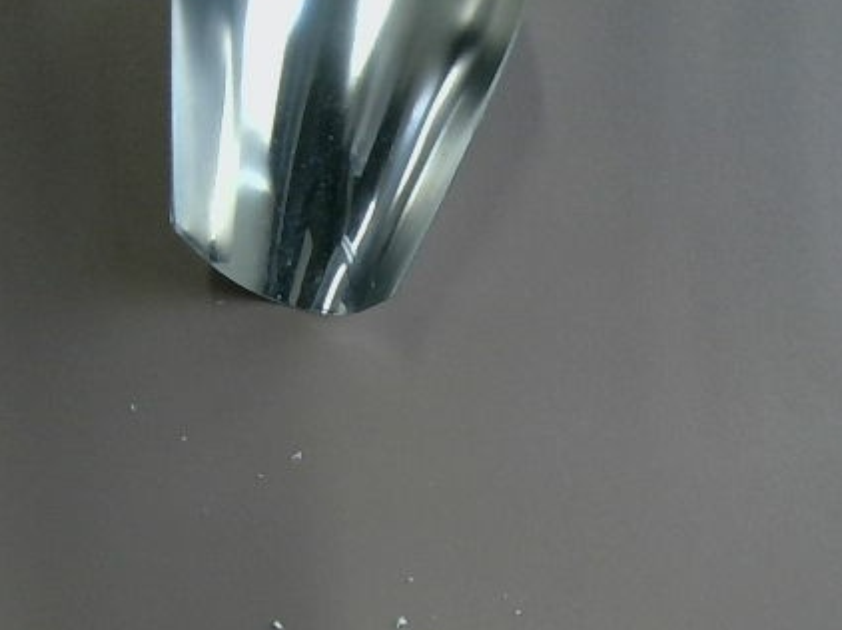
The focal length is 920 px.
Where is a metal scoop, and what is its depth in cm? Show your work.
Pixel: (334, 66)
Opposite edges: (172, 129), (473, 129)
Size in the image = 473 - 172 = 301 px
Actual size ≈ 8.7 cm
Depth = focal length · actual size / size in the image = 920 · 8.7 / 301 = 26.6 cm
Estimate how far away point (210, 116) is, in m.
0.262
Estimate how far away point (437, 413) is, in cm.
29.7
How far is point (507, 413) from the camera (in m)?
0.298
